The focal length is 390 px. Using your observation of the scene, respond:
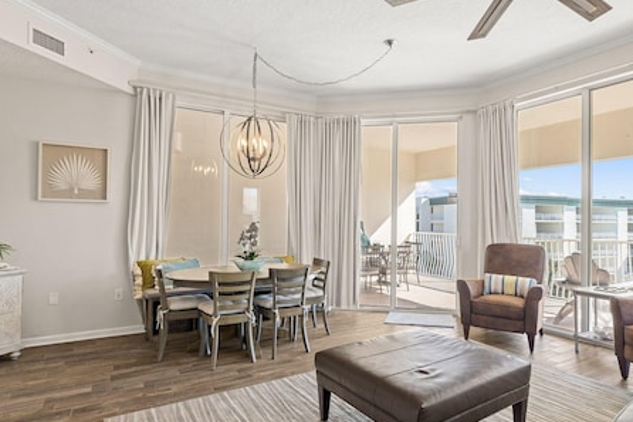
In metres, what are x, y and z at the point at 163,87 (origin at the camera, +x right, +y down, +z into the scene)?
(-1.73, -1.42, 4.84)

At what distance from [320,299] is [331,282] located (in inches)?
57.2

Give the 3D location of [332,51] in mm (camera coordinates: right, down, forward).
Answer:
(203, -1676, 4201)

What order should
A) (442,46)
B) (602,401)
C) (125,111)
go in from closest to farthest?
(602,401) → (442,46) → (125,111)

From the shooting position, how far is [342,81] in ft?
16.6

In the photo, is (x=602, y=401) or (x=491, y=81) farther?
(x=491, y=81)

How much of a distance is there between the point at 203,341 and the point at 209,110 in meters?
2.93

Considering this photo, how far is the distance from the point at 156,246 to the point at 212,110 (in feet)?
6.04

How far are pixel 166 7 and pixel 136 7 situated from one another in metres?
0.25

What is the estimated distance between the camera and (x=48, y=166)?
4338 millimetres

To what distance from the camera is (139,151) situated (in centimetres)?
463

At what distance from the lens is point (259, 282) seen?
3745 millimetres

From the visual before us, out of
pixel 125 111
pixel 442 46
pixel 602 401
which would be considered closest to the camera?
pixel 602 401

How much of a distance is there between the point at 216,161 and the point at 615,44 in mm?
4658

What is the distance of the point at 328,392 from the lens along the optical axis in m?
2.32

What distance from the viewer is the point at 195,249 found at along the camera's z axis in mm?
5076

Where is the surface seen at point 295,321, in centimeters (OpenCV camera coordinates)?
(-20, 119, 411)

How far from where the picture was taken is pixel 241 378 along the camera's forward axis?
308cm

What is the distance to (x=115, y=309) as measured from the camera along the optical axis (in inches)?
178

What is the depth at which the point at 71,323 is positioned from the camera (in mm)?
4344

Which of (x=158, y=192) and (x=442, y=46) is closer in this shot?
(x=442, y=46)

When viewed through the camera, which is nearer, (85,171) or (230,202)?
(85,171)

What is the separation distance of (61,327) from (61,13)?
2.99m
